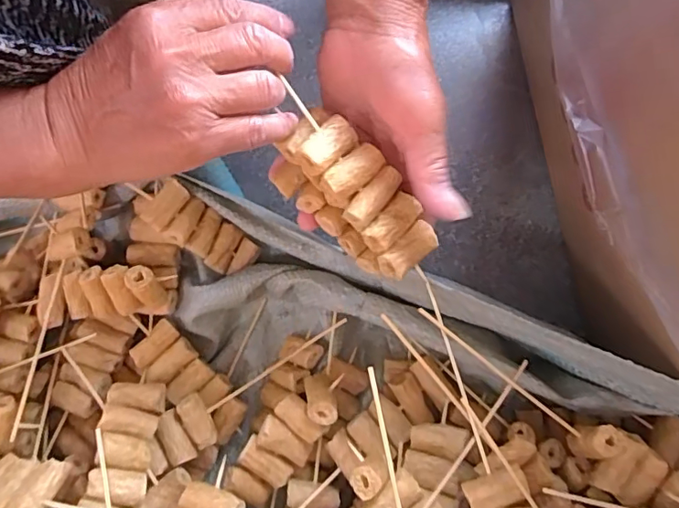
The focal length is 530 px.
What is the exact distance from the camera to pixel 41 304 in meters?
0.415

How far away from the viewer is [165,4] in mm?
245

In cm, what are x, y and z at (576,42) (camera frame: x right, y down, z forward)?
(12.4, -11.1, 26.3)

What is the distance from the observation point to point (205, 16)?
254 mm

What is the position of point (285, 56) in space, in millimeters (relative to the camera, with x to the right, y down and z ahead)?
(-30, -110, 283)

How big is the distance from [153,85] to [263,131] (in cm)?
5.9

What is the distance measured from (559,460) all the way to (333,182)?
24.6cm

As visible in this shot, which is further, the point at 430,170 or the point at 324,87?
the point at 324,87

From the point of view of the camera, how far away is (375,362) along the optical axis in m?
0.453

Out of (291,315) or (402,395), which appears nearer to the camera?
(402,395)

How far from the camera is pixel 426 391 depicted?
0.415 m

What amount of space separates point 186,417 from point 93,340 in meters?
0.094

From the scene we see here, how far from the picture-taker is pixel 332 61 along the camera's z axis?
302 millimetres

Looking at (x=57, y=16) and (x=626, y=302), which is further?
(x=626, y=302)

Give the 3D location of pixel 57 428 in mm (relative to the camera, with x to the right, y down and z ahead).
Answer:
(-216, 131, 432)

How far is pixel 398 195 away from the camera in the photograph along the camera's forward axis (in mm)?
317

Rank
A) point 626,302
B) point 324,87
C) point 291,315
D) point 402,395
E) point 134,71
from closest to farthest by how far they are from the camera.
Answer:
point 134,71 < point 324,87 < point 626,302 < point 402,395 < point 291,315

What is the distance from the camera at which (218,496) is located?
0.362 meters

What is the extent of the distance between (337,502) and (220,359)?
5.60 inches

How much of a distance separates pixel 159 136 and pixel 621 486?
0.347 metres

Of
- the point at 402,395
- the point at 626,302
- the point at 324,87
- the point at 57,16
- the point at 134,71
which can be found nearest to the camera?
the point at 134,71

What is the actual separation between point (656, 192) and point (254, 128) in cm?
19.2

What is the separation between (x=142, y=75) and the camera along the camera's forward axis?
239 mm
